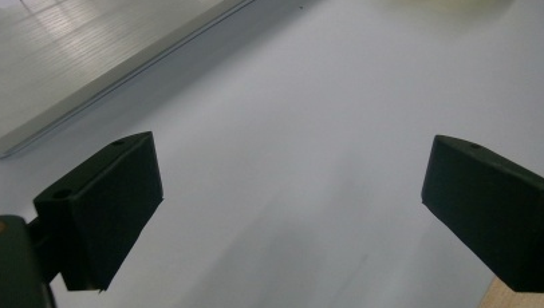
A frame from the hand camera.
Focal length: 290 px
Operator: Do you think the spot at pixel (20, 131) or the spot at pixel (150, 20) is closer to the camera?
Robot: The spot at pixel (20, 131).
Operator: Do you think the spot at pixel (42, 20) or the spot at pixel (493, 284) is closer to the camera?
Robot: The spot at pixel (493, 284).
Operator: Do you think the spot at pixel (446, 56) or the spot at pixel (326, 186) is closer to the camera?
Robot: The spot at pixel (326, 186).
Operator: Find the distance between the spot at pixel (69, 109) and the camera.
Robot: Approx. 18.7 centimetres.
